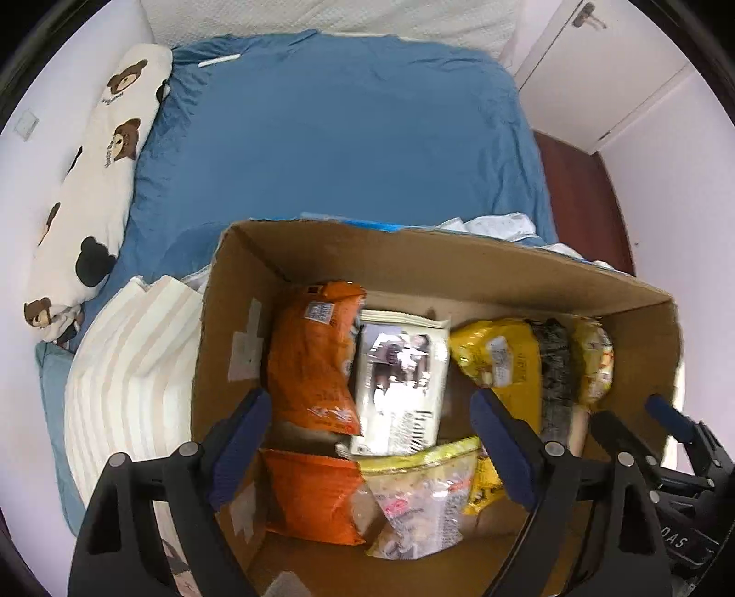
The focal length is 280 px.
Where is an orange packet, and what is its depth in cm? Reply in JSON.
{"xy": [312, 339], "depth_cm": 17.1}
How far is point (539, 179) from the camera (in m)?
0.581
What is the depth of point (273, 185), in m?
0.536
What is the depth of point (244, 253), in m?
0.135
